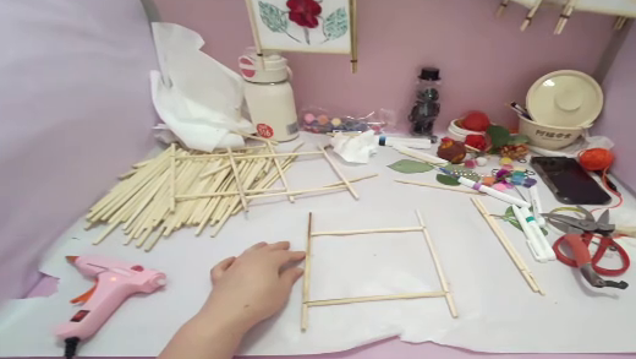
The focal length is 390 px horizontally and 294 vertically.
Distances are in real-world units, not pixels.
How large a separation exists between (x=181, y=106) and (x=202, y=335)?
0.537 meters

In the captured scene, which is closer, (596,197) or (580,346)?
(580,346)

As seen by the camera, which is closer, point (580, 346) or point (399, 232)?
point (580, 346)

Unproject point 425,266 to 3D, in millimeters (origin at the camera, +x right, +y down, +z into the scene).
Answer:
(123, 131, 425)

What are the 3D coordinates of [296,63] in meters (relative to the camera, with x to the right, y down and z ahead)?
(-0.028, -0.265, 0.806)

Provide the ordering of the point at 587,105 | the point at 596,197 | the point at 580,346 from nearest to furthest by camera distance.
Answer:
1. the point at 580,346
2. the point at 596,197
3. the point at 587,105

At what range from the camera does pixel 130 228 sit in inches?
21.61

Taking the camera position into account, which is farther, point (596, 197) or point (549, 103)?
point (549, 103)

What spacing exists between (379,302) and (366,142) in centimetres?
40.7

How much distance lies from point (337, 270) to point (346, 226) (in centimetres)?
10.0

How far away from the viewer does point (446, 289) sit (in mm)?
386

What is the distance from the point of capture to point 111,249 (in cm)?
51.4

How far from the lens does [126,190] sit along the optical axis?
0.622m

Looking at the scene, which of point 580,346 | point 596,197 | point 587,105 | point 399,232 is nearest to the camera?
point 580,346

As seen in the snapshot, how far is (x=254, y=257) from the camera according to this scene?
1.307 feet

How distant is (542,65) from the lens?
0.737m

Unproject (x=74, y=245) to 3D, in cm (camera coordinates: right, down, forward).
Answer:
(-28.7, 11.1, 52.3)

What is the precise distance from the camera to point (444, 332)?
335 millimetres

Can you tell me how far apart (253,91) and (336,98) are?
16.1cm

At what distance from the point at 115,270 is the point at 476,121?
661mm

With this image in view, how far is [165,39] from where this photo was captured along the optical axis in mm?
775

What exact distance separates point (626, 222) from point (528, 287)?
0.227 meters

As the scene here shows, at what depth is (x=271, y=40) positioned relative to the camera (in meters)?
0.625
